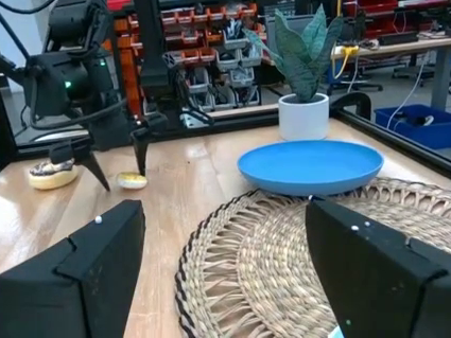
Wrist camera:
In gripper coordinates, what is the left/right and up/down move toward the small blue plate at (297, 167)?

Right by 14.9 cm / down by 15.3 cm

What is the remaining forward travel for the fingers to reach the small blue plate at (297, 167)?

~38.2 cm

